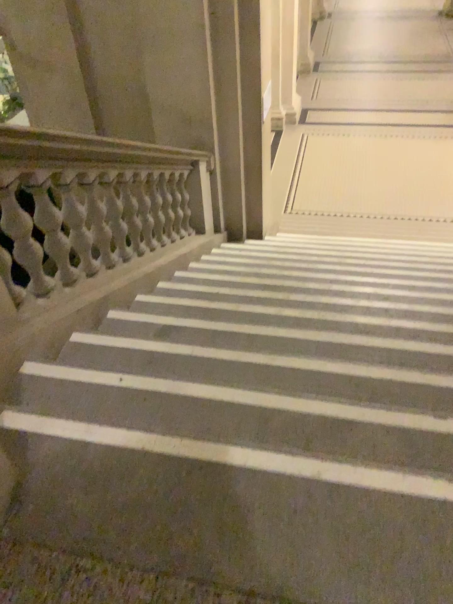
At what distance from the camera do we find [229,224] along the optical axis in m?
4.90

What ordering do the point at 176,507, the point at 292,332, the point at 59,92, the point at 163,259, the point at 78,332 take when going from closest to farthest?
the point at 176,507 → the point at 78,332 → the point at 292,332 → the point at 163,259 → the point at 59,92

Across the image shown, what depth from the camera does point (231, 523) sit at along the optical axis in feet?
3.89

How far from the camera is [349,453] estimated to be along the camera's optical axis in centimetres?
139

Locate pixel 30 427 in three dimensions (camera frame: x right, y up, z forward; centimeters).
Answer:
(-53, -36, 136)

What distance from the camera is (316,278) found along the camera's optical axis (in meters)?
3.45

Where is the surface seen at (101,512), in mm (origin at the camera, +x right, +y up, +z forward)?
(-304, -531, 1228)

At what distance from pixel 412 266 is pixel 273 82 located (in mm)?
2226

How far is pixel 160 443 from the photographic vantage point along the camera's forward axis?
1338 millimetres

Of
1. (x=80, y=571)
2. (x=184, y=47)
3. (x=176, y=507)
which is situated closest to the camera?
(x=80, y=571)

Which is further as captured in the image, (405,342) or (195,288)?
(195,288)

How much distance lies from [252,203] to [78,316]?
3078 millimetres

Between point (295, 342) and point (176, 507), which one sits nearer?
point (176, 507)

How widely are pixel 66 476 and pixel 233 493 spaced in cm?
44

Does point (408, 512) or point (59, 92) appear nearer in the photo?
point (408, 512)

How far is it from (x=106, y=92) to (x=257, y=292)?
8.06ft

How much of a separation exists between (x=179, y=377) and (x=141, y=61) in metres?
3.08

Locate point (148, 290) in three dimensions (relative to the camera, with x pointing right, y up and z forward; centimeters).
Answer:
(-45, 3, 296)

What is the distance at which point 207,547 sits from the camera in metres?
1.15

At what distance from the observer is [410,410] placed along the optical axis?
1.62 m

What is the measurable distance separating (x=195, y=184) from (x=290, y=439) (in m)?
3.10

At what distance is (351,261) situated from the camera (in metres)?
4.05

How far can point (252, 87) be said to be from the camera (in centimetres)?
434
